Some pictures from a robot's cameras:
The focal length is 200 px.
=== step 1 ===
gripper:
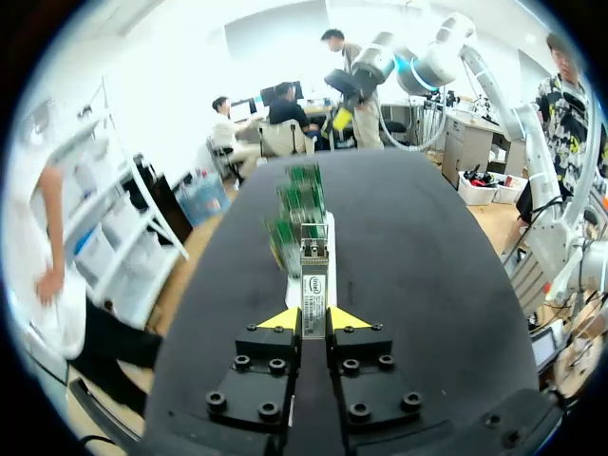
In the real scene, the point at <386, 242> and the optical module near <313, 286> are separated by 309 mm, point to point.
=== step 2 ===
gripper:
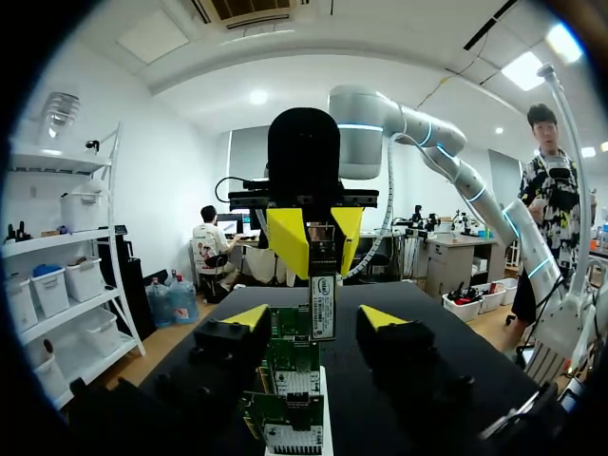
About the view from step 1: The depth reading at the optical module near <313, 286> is 107 mm.
